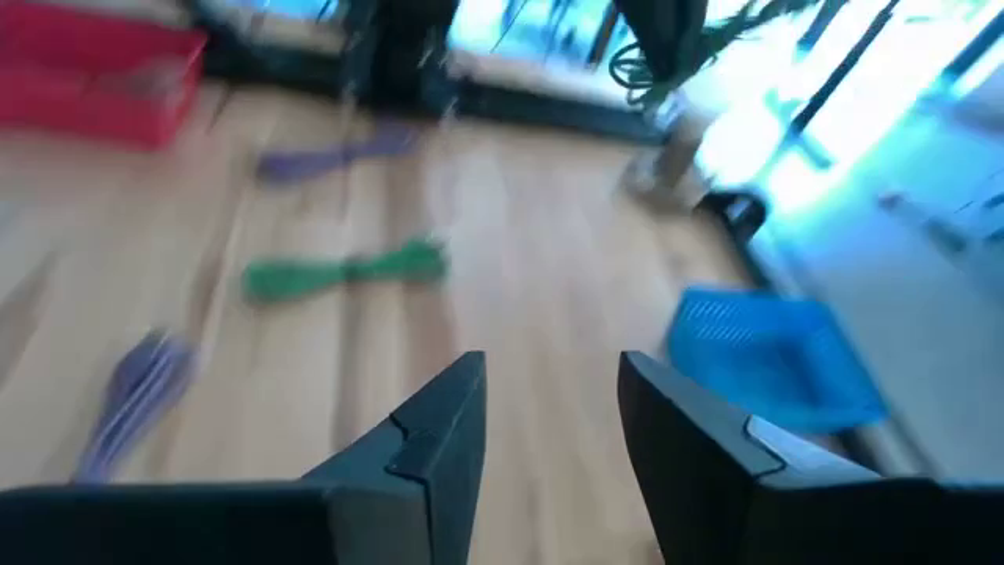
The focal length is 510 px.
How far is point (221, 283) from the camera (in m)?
0.375
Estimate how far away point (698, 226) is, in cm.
59.0
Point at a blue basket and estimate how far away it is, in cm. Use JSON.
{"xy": [758, 344], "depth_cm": 47.5}
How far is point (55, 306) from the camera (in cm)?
33.0
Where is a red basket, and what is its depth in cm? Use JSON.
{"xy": [110, 87], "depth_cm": 39.5}
